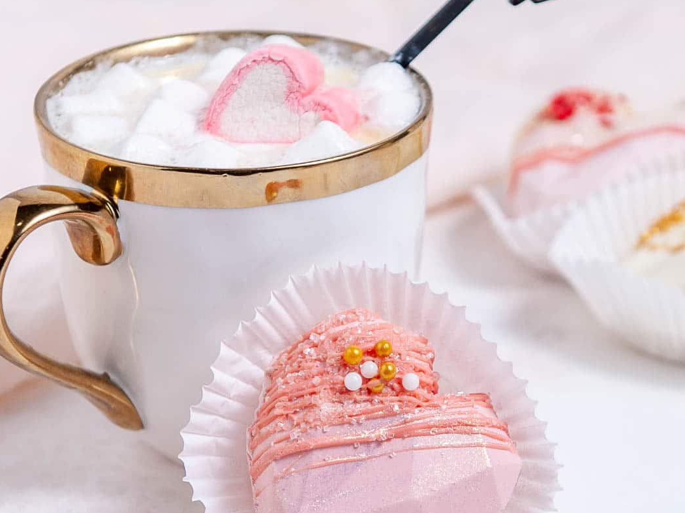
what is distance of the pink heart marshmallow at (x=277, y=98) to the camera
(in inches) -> The camera is 13.8 in from the pink heart marshmallow at (x=277, y=98).
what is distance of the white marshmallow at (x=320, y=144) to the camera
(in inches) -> The camera is 13.1 in from the white marshmallow at (x=320, y=144).
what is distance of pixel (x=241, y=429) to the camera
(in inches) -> The camera is 13.3 in from pixel (x=241, y=429).
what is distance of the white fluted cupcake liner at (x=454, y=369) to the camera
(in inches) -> The camera is 13.6 in from the white fluted cupcake liner at (x=454, y=369).
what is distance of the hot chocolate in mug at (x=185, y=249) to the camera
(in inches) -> The camera is 13.0 in from the hot chocolate in mug at (x=185, y=249).
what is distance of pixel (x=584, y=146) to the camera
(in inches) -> The camera is 18.9 in from pixel (x=584, y=146).
